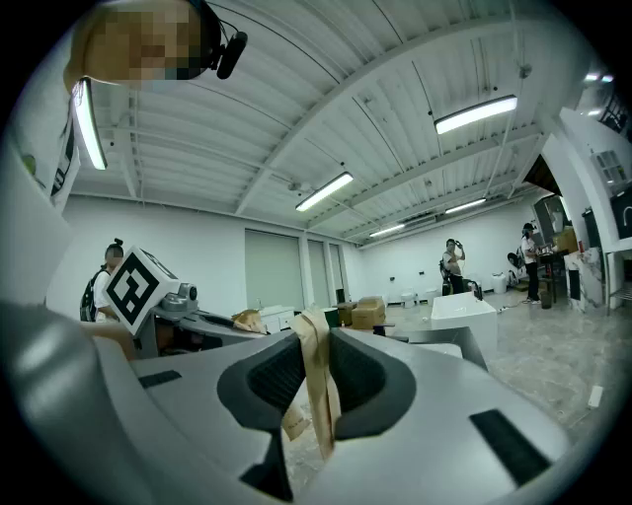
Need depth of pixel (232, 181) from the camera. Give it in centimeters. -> Estimated at 237 cm.
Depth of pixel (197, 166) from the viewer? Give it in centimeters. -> 180 cm from the camera.
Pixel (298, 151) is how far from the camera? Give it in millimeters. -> Its depth is about 1995 mm.
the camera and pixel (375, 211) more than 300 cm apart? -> yes
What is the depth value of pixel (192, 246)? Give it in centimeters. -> Looks like 248 cm.
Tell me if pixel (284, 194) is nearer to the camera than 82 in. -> no
